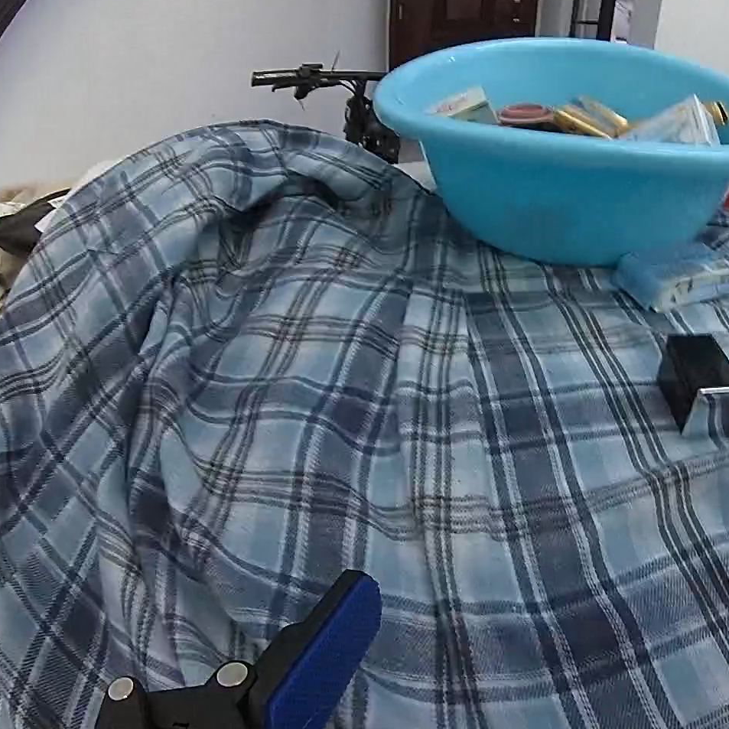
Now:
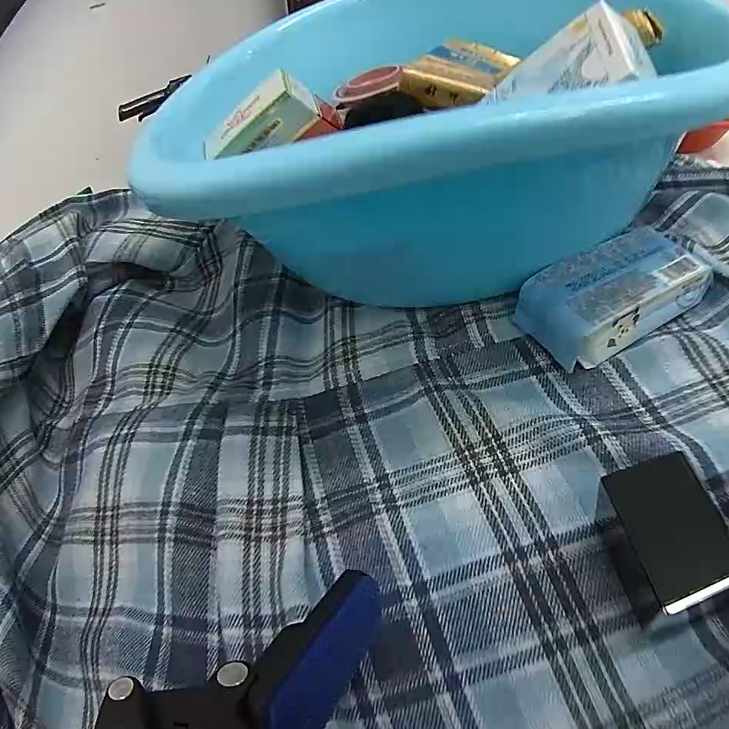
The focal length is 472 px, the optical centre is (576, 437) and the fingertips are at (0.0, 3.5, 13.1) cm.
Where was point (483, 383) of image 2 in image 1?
[590, 307]
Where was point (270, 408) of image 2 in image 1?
[445, 290]
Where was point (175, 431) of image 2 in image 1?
[369, 285]
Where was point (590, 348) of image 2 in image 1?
[660, 297]
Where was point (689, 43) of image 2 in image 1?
out of view
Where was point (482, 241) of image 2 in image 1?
[607, 222]
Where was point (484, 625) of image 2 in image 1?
[584, 414]
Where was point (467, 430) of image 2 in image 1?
[580, 325]
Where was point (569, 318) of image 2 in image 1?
[650, 278]
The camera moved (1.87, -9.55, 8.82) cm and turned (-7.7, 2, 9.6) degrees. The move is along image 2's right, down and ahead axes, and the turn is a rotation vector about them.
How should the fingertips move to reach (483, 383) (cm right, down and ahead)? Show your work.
In image 1: (590, 307)
Lens distortion: small
With the camera's turn undone = (590, 307) rotated by (7.7, -2, -9.6) degrees = (545, 237)
Parallax in y = 237 - 383 = -146 px
Pixels from centre = 237 - 437 = -200 px
Depth = (focal length * move down - pixels from centre * move ahead) / parallax = (472 * (-9.55) - (-200) * 8.82) / (-146) = (-4507.6 - (-1764)) / (-146) = -2743.6 / (-146) = 18.8 cm
Right of the camera = (x - centre x) * depth / focal length = (483 - 576) * 18.8 / 472 = -3.7 cm
Down from the camera = (y - centre y) * depth / focal length = (383 - 437) * 18.8 / 472 = -2.2 cm
From the fingertips = (right, down, depth) - fingertips = (-3.7, -2.2, 18.8) - (0.0, 3.5, 13.1) = (-3.7, -5.7, 5.7) cm
Would the fingertips close on that exact spot? no
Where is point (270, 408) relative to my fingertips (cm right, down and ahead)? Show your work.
In image 1: (445, 290)
Lens distortion: noticeable, but triangulation still works here
With the camera's turn undone = (445, 290) rotated by (7.7, -2, -9.6) degrees = (390, 243)
Parallax in y = 243 - 408 = -165 px
Pixels from centre = 243 - 437 = -194 px
Depth = (focal length * move down - pixels from centre * move ahead) / parallax = (472 * (-9.55) - (-194) * 8.82) / (-165) = (-4507.6 - (-1711.08)) / (-165) = -2796.52 / (-165) = 16.9 cm
Right of the camera: about -13.0 cm
Down from the camera: about -1.3 cm
From the fingertips = (right, down, depth) - fingertips = (-13.0, -1.3, 16.9) - (0.0, 3.5, 13.1) = (-13.0, -4.8, 3.8) cm
Would the fingertips close on that exact spot? no
